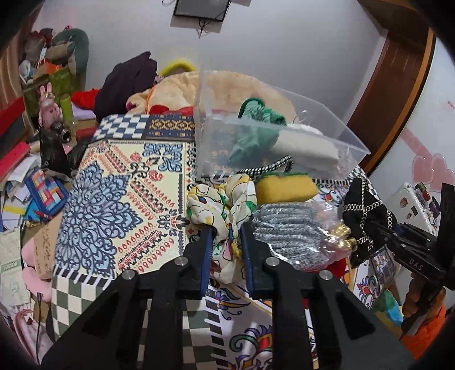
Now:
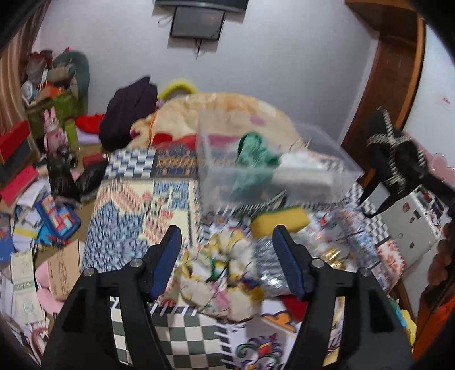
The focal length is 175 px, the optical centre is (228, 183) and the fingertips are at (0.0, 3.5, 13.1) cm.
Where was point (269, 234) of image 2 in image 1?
[273, 201]
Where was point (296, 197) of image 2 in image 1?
[299, 169]
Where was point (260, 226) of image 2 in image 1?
[264, 190]
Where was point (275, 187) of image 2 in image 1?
[278, 155]
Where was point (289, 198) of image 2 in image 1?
[293, 167]
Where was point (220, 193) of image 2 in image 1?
[217, 156]
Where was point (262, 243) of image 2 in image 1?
[265, 210]
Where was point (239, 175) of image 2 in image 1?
[240, 135]
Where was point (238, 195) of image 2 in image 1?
[237, 159]
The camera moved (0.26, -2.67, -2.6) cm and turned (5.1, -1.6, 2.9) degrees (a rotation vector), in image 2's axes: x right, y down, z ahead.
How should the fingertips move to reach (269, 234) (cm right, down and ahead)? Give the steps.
Match in image 1: (273, 201)
Lens distortion: too large to triangulate
Depth by eye ≈ 17.5 cm
Right of the camera ≈ 4.4 cm
Down from the camera ≈ 5.3 cm
From the fingertips = (right, down, depth) - fingertips = (4.4, 5.3, 17.5) - (0.0, 3.5, 13.1) = (4.4, 1.8, 4.4) cm
Between the fingers? no
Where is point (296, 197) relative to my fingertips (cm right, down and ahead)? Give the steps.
Match in image 1: (299, 169)
Lens distortion: too large to triangulate
Depth by eye ≈ 23.3 cm
Right of the camera ≈ 9.6 cm
Down from the camera ≈ 1.9 cm
From the fingertips = (right, down, depth) - fingertips = (9.6, 1.9, 23.3) - (0.0, 3.5, 13.1) = (9.6, -1.6, 10.2) cm
Between the fingers? no
